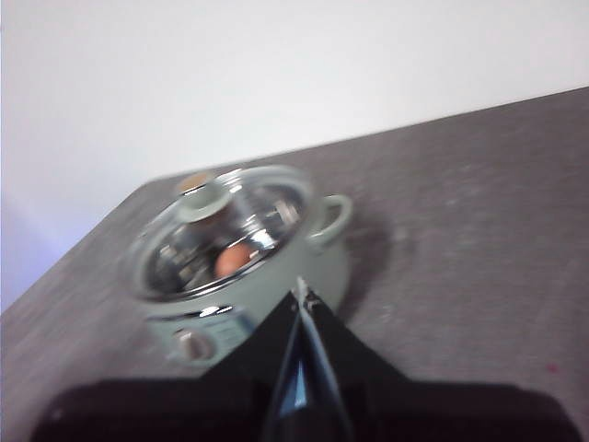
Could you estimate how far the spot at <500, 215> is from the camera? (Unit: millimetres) 505 mm.
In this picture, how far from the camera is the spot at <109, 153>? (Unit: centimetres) 112 cm.
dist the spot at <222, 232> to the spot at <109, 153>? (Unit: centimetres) 74 cm.
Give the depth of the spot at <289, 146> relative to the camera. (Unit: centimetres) 93 cm.
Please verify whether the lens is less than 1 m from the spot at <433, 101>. Yes.
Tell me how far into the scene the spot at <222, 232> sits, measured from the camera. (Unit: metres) 0.53 m.
